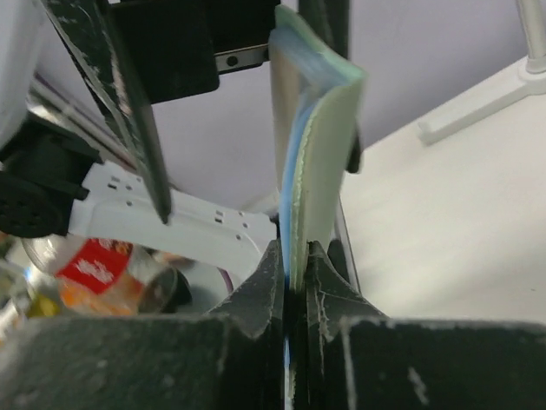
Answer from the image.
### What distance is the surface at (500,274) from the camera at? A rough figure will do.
0.38 metres

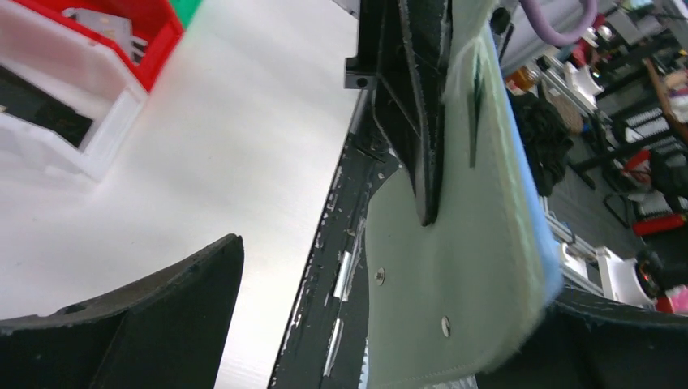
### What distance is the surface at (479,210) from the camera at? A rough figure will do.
0.10 metres

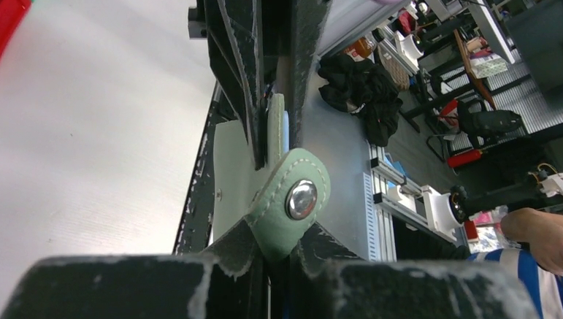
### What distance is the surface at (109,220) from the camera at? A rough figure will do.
0.40 metres

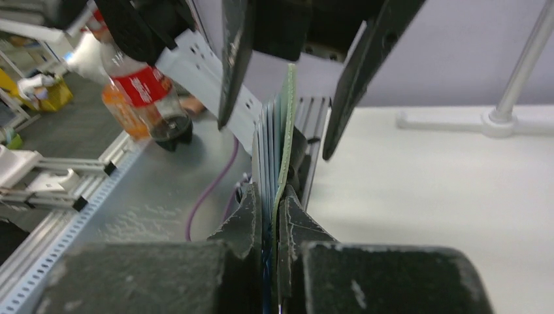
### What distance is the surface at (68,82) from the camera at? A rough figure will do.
3.40 metres

